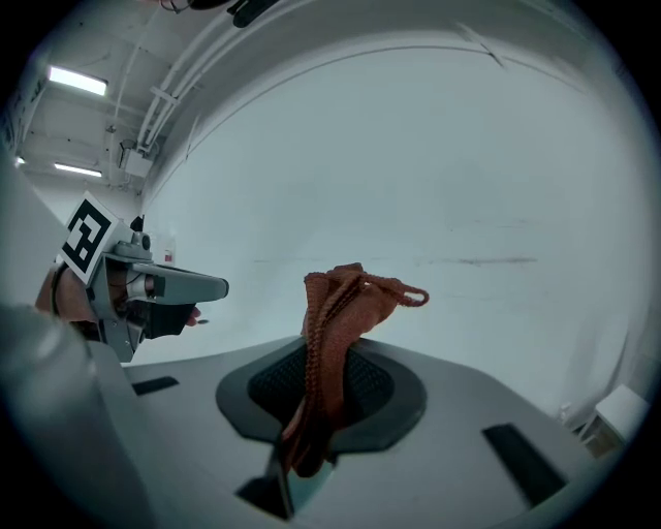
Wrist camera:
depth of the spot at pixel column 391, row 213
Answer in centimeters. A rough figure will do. roughly 44 centimeters
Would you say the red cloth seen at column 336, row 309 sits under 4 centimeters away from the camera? no
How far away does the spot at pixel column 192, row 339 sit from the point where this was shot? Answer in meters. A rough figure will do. roughly 0.54 meters
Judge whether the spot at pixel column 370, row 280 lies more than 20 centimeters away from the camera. no
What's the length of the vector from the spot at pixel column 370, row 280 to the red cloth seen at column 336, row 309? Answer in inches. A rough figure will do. roughly 1 inch
